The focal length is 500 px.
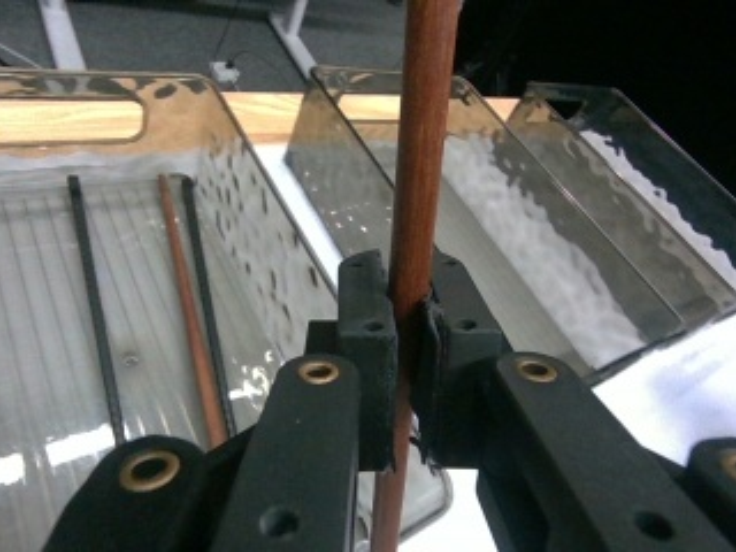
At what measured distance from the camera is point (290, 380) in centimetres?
6.9

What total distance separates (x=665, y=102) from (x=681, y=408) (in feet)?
3.229

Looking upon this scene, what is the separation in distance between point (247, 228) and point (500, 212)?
0.224 m

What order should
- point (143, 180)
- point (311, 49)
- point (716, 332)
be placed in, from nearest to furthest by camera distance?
point (143, 180) < point (716, 332) < point (311, 49)

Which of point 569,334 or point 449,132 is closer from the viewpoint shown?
point 569,334

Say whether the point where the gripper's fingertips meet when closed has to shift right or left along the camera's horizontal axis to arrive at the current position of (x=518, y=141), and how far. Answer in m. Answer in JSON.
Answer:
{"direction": "right", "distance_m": 0.110}

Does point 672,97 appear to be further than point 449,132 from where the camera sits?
Yes

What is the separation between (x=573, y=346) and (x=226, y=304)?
10.14 inches

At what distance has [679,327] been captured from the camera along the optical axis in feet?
1.029

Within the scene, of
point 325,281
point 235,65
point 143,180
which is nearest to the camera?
point 325,281

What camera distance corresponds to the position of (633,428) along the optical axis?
35.5cm

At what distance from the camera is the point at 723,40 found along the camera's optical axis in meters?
1.024

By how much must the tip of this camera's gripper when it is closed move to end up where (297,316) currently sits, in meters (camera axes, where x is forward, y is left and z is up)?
(0.139, 0.041, -0.013)

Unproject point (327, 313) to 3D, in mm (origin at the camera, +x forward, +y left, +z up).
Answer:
(229, 19, -17)

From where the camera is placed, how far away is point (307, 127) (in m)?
0.352

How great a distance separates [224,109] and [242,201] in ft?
0.171

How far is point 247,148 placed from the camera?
10.39 inches

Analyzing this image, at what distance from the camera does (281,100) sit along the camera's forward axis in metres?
0.471

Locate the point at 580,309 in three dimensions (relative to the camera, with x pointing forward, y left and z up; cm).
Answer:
(37.2, -15.6, -2.4)

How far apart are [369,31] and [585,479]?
227.4 centimetres

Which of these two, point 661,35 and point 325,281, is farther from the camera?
point 661,35

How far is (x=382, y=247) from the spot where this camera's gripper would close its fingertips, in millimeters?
194

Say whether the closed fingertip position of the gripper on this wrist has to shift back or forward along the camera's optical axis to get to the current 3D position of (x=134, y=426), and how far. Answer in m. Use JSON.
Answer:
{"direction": "forward", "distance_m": 0.112}

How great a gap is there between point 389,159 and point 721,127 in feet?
3.077

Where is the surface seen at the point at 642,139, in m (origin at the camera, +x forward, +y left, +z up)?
(0.537, -0.290, 0.145)

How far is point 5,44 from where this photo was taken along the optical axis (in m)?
1.255

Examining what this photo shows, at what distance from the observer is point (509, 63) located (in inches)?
58.39
